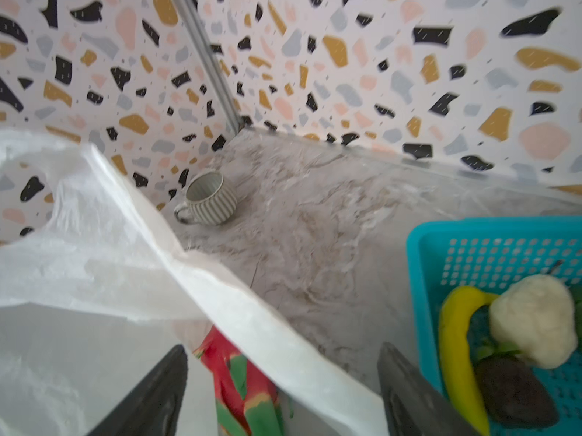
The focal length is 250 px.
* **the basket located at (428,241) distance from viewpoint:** 295 millimeters
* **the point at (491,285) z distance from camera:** 320 millimeters
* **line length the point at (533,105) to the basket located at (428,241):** 264 millimeters
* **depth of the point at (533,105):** 362 millimeters
